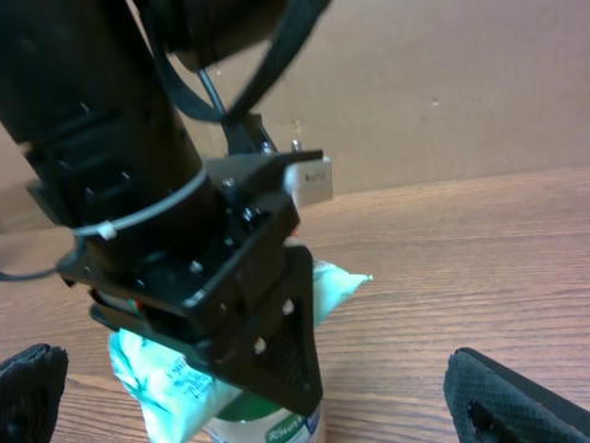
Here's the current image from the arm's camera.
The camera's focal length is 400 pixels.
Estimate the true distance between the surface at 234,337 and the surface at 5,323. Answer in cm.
53.2 cm
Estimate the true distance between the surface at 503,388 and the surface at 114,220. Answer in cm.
11.4 cm
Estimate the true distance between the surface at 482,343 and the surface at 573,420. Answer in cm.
28.8 cm
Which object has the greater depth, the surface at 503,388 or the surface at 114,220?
The surface at 114,220
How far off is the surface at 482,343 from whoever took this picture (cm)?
32.6 cm
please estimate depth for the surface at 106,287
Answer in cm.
14.3 cm
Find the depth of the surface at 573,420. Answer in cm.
6.5 cm
